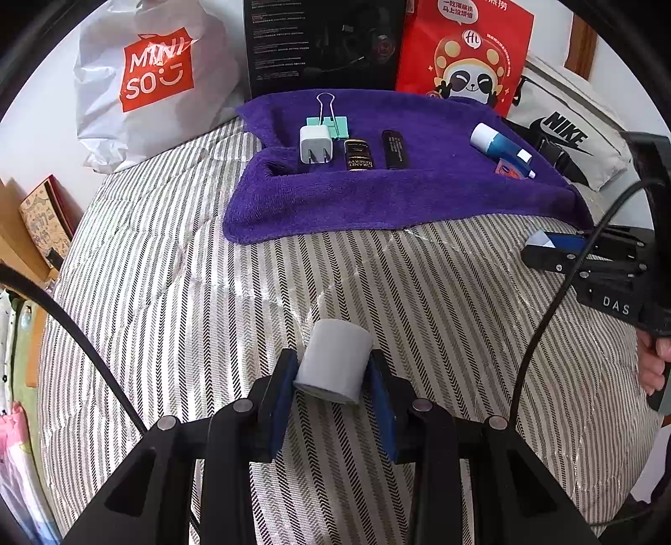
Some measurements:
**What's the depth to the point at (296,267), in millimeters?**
153 mm

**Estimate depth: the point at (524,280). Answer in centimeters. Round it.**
15 cm

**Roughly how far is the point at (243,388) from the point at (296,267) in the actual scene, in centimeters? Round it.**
8 cm

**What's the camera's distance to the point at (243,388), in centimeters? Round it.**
12 cm

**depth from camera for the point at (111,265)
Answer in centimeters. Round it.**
15 cm

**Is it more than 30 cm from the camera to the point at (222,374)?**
No

